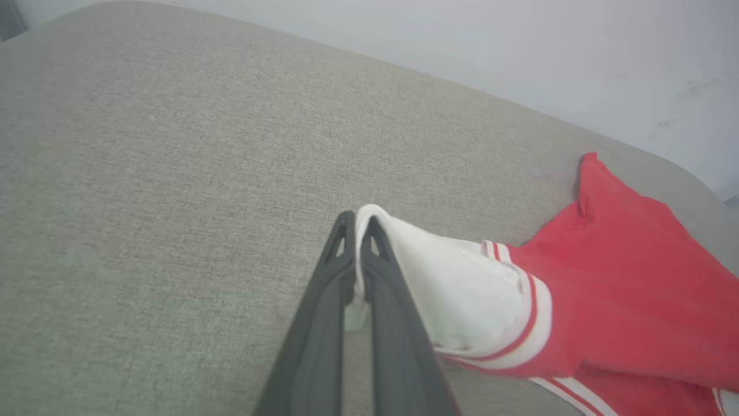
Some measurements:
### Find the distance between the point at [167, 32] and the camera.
0.302 m.

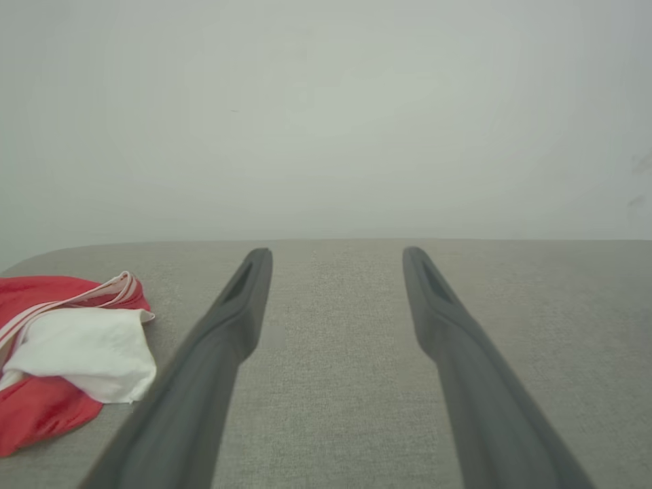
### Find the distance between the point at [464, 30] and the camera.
0.514 m.

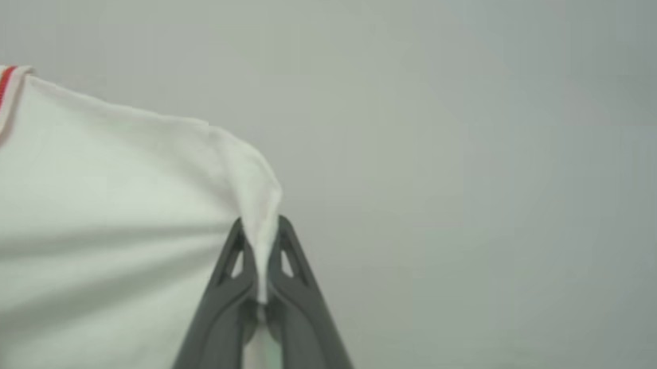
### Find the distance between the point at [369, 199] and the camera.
0.380 m.

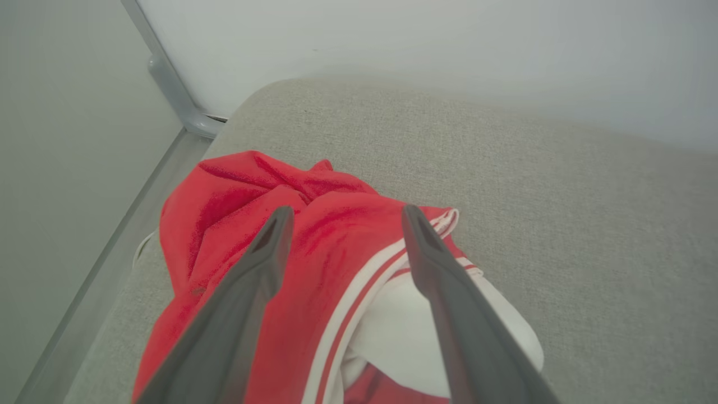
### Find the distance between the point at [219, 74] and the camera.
0.595 m.

